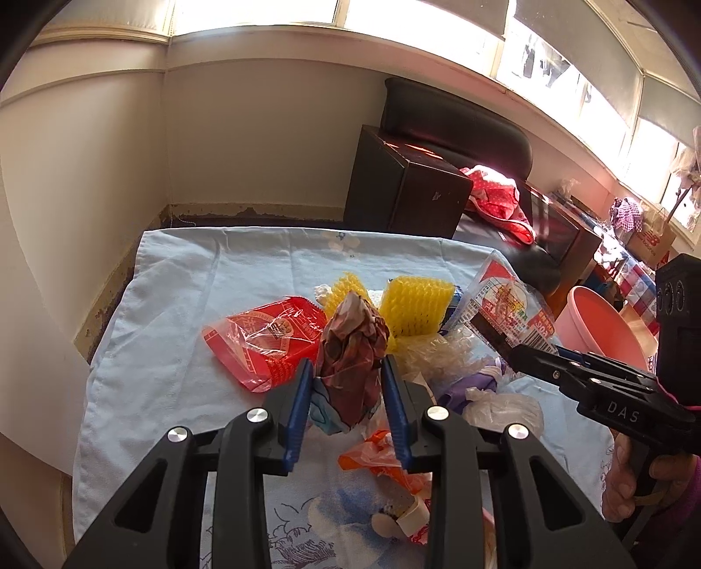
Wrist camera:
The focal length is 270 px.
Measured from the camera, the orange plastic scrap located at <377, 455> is 13.0 cm away.
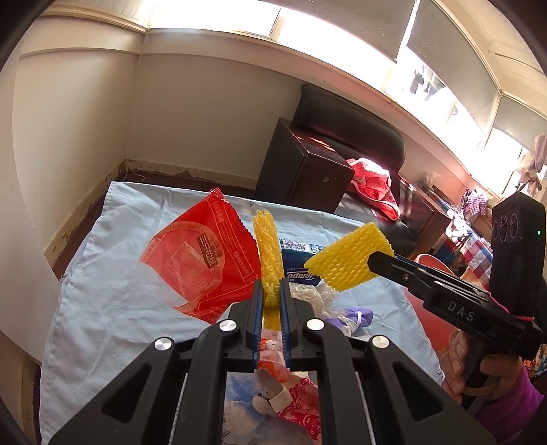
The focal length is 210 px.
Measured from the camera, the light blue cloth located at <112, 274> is 18.9 cm away.
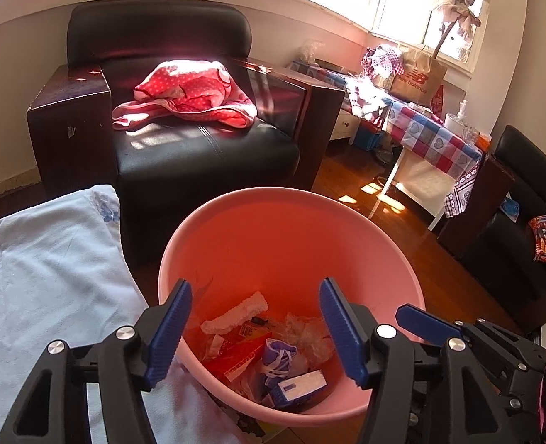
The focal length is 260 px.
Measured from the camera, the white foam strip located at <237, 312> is 33.5 cm away.
